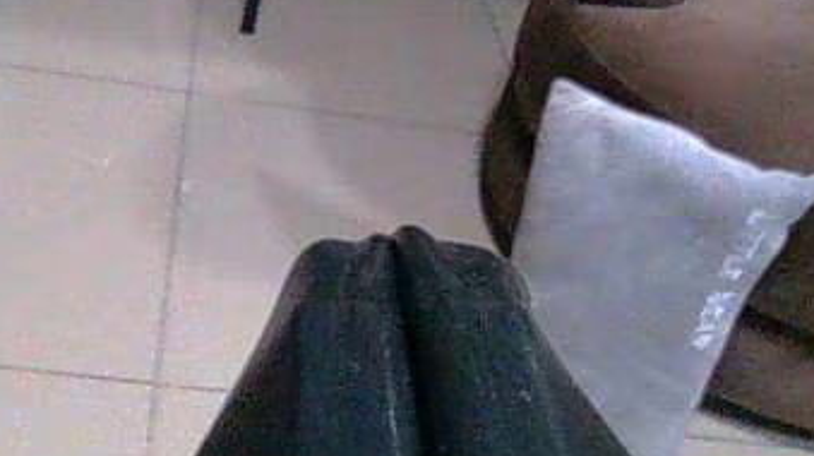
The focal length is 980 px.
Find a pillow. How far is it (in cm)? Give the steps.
Position in the image: (649, 274)
Opposite edges: (523, 215), (730, 327)
Apparent size = √((730 − 523)² + (327 − 215)²) = 235 px
Actual size ≈ 21.4 cm
Distance from the camera = focal length × actual size / apparent size = 980 × 21.4 / 235 = 89.2 cm
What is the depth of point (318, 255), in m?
0.10
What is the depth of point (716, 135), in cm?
94.6
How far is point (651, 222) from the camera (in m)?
0.90
